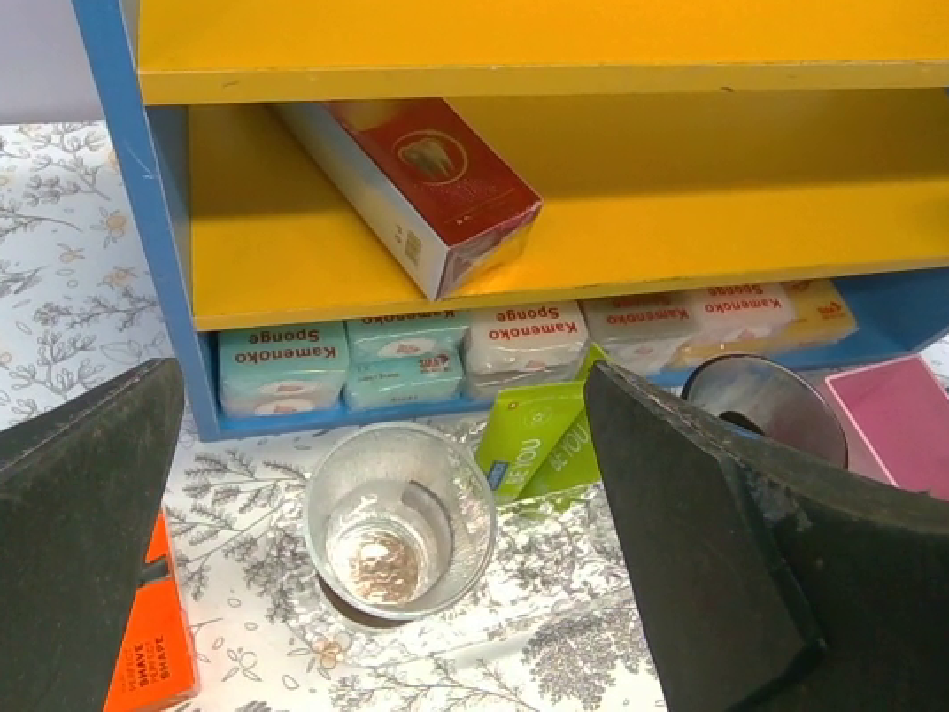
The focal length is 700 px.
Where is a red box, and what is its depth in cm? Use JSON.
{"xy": [415, 188], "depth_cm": 29.8}
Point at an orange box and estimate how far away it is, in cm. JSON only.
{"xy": [158, 640], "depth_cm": 33.5}
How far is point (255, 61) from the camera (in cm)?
19.7
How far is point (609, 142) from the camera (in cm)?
39.2
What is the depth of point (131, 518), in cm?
12.1
